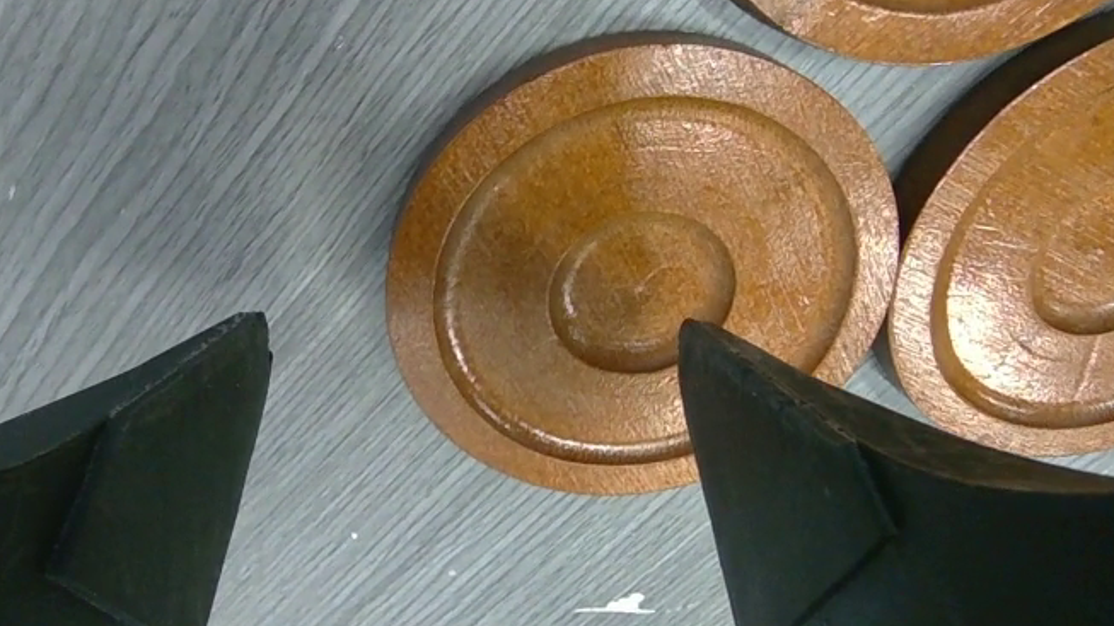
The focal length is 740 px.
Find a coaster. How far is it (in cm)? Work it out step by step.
Location: (652, 193)
Opposite edges: (417, 400), (850, 114)
Size in pixels = √((850 − 417)² + (400 − 114)²) = 519 px
Actual size ≈ 10.9 cm
Distance = focal length × actual size / size in pixels = 740 × 10.9 / 519 = 15.5 cm
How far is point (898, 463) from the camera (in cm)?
7.4
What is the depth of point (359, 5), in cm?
13.9
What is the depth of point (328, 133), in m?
0.149
